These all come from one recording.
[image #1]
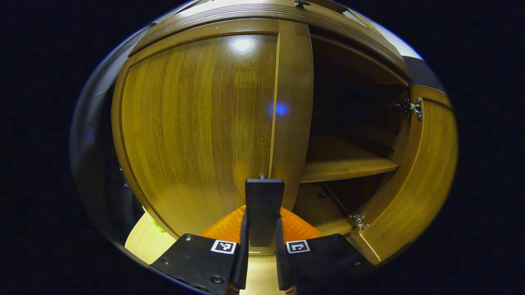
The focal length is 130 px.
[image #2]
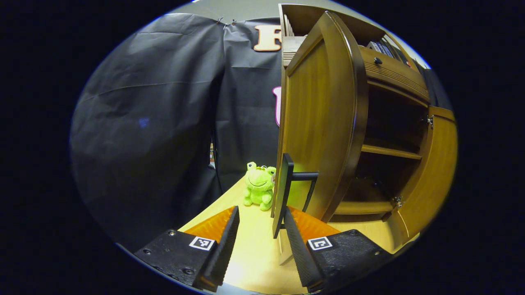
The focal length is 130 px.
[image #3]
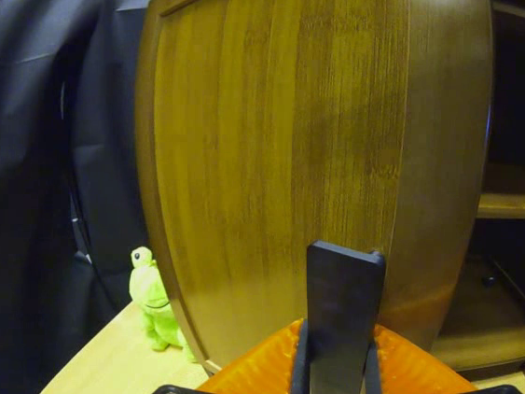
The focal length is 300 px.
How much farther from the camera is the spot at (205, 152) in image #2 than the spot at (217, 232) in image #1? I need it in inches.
24.0 inches

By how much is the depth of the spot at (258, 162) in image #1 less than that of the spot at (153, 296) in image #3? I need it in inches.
12.7 inches

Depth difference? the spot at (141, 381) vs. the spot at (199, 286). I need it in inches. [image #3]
5.8 inches

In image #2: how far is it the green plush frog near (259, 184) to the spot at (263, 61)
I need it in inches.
31.0 inches

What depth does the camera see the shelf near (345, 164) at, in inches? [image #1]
6.9 inches

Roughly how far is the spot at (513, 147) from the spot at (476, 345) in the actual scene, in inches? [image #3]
16.0 inches

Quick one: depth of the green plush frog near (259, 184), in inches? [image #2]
20.3 inches

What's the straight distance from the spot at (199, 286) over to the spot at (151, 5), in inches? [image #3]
11.6 inches

